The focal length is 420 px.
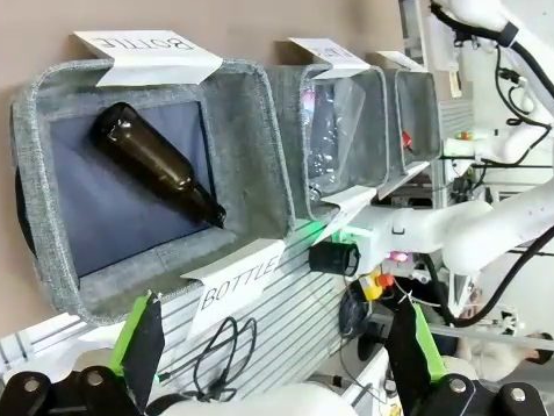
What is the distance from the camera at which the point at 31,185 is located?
0.993 ft

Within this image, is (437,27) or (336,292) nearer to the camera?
(336,292)

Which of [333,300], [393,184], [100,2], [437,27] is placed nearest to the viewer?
[100,2]

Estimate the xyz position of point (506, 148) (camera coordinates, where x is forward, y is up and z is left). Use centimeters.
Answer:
(189.8, 29.8, -116.5)

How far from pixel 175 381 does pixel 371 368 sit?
66.1cm

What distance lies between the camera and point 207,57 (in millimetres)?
421

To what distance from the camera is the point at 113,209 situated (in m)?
0.430

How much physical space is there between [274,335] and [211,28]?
26.29 inches

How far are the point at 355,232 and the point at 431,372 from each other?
1001 mm

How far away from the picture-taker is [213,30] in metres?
0.536

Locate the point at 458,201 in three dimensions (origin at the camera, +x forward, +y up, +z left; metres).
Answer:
(2.226, 0.036, -1.022)

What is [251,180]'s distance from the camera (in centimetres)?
53.7

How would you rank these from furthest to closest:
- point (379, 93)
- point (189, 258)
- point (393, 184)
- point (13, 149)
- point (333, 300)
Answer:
1. point (333, 300)
2. point (393, 184)
3. point (379, 93)
4. point (189, 258)
5. point (13, 149)

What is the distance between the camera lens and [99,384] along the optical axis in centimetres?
8.8

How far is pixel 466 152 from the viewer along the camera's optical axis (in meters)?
2.085

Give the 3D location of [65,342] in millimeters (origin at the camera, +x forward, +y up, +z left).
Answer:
(526, -192, 298)

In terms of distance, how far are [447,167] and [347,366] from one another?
127.6 centimetres

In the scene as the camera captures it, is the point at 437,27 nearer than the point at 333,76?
No

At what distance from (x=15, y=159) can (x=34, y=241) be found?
0.084 m

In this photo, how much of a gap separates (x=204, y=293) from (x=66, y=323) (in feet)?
0.843

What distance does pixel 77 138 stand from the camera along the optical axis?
1.286ft

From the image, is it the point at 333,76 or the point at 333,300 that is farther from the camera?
the point at 333,300

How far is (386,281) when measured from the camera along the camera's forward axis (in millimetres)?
1204
